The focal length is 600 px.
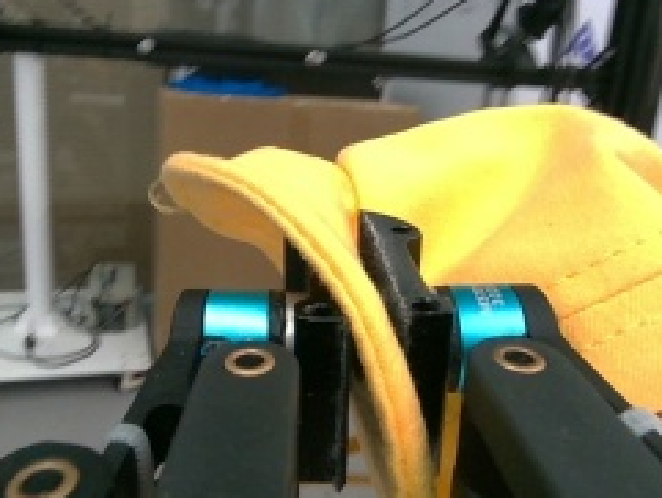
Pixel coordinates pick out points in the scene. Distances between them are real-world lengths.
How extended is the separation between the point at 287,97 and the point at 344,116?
0.568ft

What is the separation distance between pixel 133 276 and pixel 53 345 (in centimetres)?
41.0

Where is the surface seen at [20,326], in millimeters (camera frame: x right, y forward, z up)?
(-1004, 1856, -248)

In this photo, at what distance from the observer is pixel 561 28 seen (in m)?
1.037

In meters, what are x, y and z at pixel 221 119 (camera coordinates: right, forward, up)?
(-0.296, 1.578, 0.346)

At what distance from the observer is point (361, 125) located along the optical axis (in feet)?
5.697

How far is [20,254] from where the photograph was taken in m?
2.039

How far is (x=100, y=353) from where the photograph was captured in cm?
179.1

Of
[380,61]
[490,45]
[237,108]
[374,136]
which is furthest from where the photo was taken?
[374,136]

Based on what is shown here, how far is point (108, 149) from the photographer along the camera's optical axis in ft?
6.850

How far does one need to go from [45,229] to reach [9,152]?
0.400m

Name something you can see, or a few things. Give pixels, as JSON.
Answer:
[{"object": "yellow fabric", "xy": [556, 218]}]

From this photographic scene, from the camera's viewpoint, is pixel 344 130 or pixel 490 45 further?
pixel 344 130

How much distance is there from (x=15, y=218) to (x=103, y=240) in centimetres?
30.9

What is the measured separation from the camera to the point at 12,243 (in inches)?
79.44

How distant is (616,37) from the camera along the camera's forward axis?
1110mm

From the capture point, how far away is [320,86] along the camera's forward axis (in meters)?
1.910
